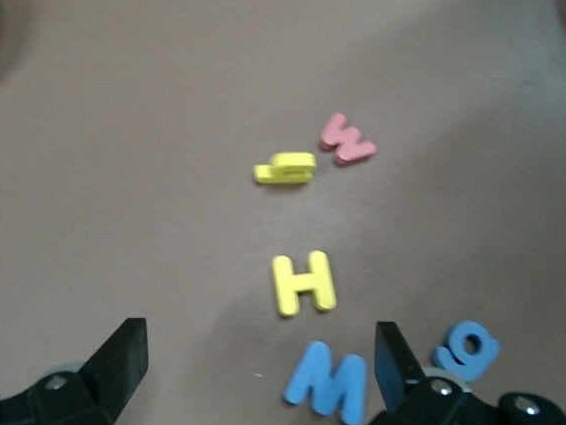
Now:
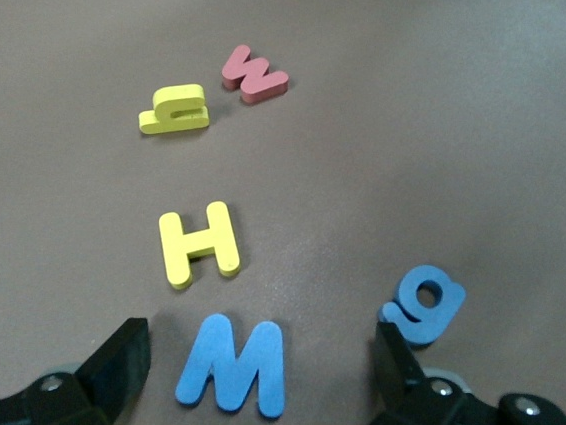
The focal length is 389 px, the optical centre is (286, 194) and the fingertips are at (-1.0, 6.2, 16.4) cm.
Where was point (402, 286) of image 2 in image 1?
[452, 335]
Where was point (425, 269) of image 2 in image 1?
[470, 324]
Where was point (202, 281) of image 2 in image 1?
[304, 312]
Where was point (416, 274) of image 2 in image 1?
[463, 327]
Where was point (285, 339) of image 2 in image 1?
[367, 367]
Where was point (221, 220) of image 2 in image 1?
[321, 267]
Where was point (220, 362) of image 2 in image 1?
[318, 377]
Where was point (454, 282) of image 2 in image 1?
[492, 337]
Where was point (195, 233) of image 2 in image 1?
[301, 275]
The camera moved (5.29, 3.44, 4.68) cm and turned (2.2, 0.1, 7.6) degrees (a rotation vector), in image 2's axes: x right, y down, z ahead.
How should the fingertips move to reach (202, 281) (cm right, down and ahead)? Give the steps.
Same point in image 1: (304, 312)
Lens distortion: small
With the camera's turn undone = (304, 312) rotated by (-2.2, -0.1, -7.6) degrees = (320, 325)
Parallax in x = 320 - 202 = 118 px
Pixels from centre = 320 - 286 = 34 px
Depth = (focal length * move right - pixels from centre * move ahead) / parallax = (389 * 5.29 - 34 * 4.68) / 118 = (2057.81 - 159.12) / 118 = 1898.69 / 118 = 16.1 cm
Right of the camera = (x - centre x) * depth / focal length = (202 - 286) * 16.1 / 389 = -3.5 cm
Down from the camera = (y - centre y) * depth / focal length = (281 - 194) * 16.1 / 389 = 3.6 cm
Offset = (right, down, depth) - fingertips = (-3.5, 3.6, 16.1) - (-1.0, 6.2, 16.4) = (-2.5, -2.6, -0.3) cm
Between the fingers? no
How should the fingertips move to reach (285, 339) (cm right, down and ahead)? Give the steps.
Same point in image 1: (367, 367)
Lens distortion: small
With the camera's turn undone = (367, 367) rotated by (-2.2, -0.1, -7.6) degrees = (391, 373)
Parallax in x = 391 - 285 = 106 px
Pixels from centre = 391 - 286 = 105 px
Depth = (focal length * move right - pixels from centre * move ahead) / parallax = (389 * 5.29 - 105 * 4.68) / 106 = (2057.81 - 491.4) / 106 = 1566.41 / 106 = 14.8 cm
Right of the camera = (x - centre x) * depth / focal length = (285 - 286) * 14.8 / 389 = 0.0 cm
Down from the camera = (y - centre y) * depth / focal length = (339 - 194) * 14.8 / 389 = 5.5 cm
Offset = (right, down, depth) - fingertips = (0.0, 5.5, 14.8) - (-1.0, 6.2, 16.4) = (1.0, -0.7, -1.6) cm
Between the fingers? yes
